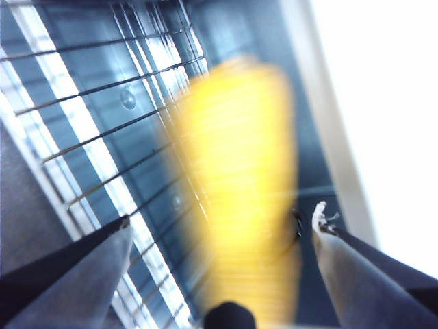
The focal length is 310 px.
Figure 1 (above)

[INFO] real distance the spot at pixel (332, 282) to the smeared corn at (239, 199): 13.8 cm
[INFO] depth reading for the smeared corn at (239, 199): 24.2 cm
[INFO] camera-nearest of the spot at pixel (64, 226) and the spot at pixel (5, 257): The spot at pixel (5, 257)
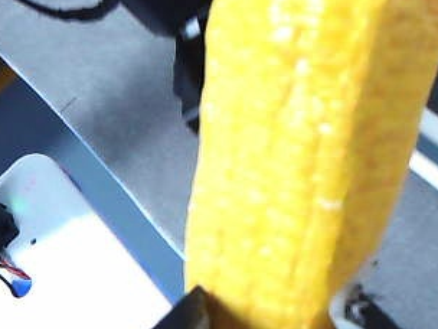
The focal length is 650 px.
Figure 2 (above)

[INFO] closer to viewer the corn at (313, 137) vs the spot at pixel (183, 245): The corn at (313, 137)
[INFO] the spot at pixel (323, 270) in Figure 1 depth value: 11.4 cm
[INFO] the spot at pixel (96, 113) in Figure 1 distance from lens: 24.7 cm
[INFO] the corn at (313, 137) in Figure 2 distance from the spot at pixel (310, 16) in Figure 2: 1.8 cm
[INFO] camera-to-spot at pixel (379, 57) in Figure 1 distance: 20.3 cm
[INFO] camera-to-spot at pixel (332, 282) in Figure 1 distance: 10.7 cm
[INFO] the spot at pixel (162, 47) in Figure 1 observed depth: 30.3 cm
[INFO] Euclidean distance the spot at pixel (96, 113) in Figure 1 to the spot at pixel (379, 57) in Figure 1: 21.0 cm
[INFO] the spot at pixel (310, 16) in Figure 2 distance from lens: 9.5 cm
